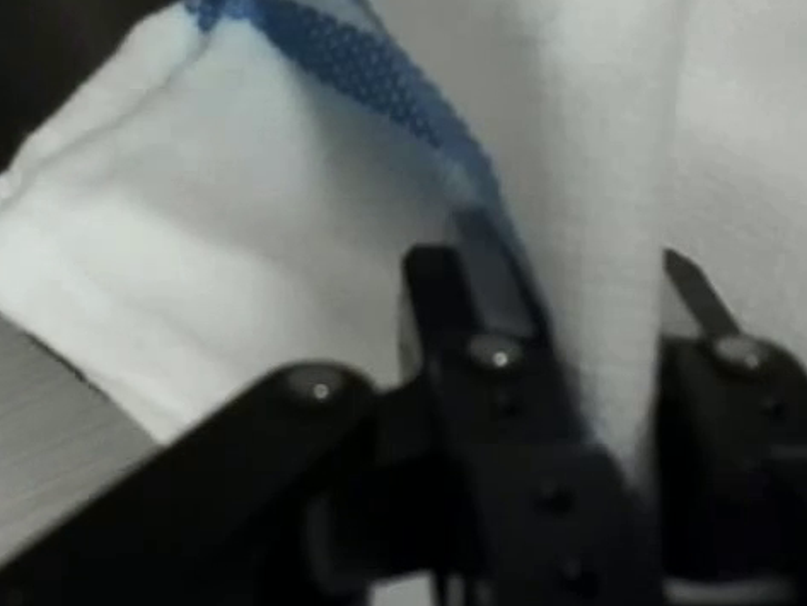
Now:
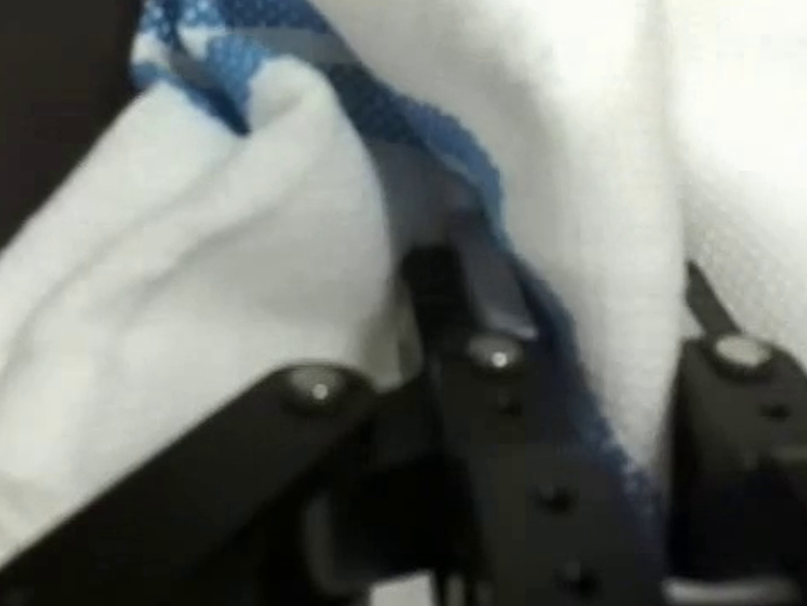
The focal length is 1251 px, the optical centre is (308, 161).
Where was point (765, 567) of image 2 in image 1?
on the gripper
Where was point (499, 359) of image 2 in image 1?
on the gripper
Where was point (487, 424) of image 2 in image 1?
on the gripper
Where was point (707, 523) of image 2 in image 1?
on the gripper
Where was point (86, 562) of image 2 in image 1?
on the gripper
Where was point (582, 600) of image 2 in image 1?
on the gripper
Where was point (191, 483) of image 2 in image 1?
on the gripper
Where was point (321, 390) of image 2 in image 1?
on the gripper
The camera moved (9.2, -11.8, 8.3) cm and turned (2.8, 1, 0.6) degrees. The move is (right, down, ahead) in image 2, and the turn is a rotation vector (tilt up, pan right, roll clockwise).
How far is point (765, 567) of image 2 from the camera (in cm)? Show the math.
In image 1: it moves with the camera, so can't triangulate
Estimated depth ≈ 10.7 cm
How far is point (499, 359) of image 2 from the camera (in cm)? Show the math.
In image 1: it moves with the camera, so can't triangulate
Estimated depth ≈ 12.7 cm
